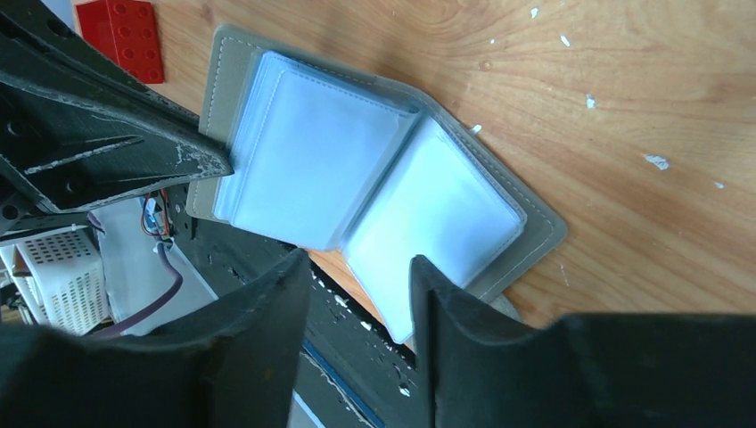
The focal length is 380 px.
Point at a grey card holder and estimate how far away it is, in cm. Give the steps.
Location: (415, 192)
Opposite edges: (206, 91), (514, 280)
Apparent size = √((514 - 206)² + (280 - 91)²) = 361 px
Physical size ≈ 13.6 cm
Depth = focal length × physical size / apparent size = 380 × 13.6 / 361 = 14.3 cm
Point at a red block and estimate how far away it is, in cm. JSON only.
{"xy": [117, 21], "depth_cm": 29.8}
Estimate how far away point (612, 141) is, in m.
0.12
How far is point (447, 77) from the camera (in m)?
0.15
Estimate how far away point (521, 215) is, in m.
0.13
